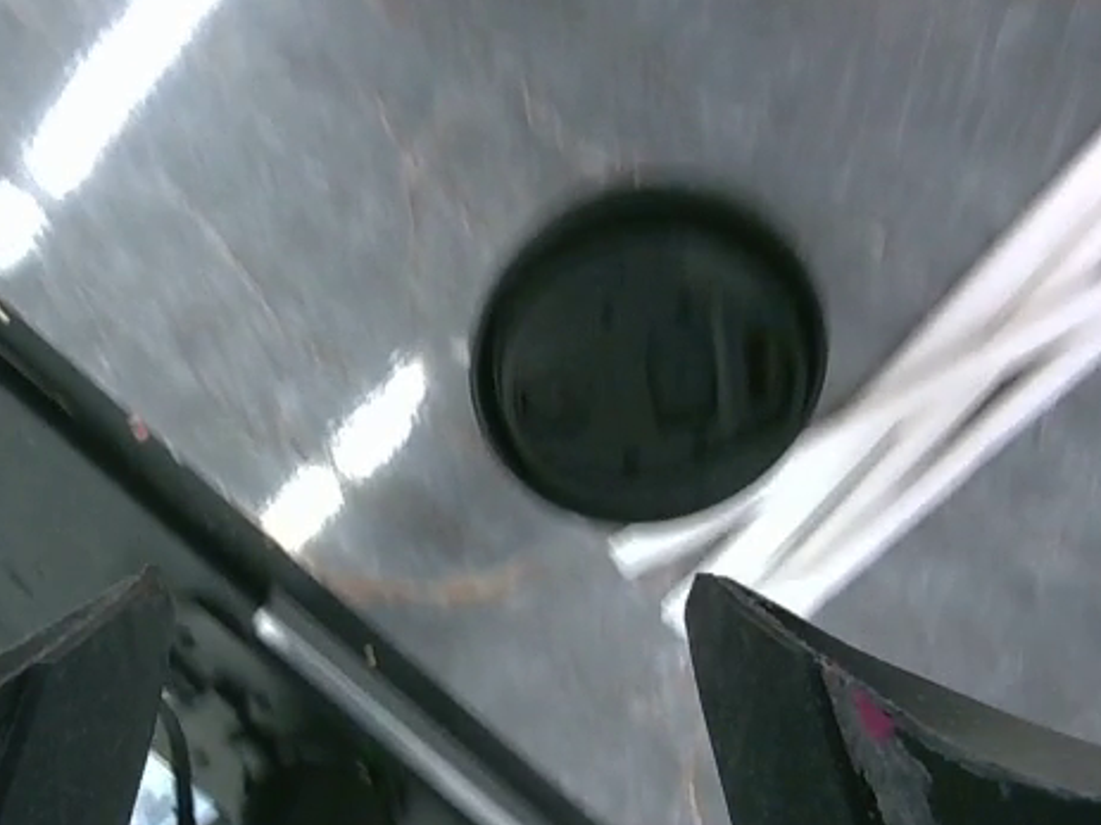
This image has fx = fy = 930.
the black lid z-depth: 219 millimetres.
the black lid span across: 84 millimetres.
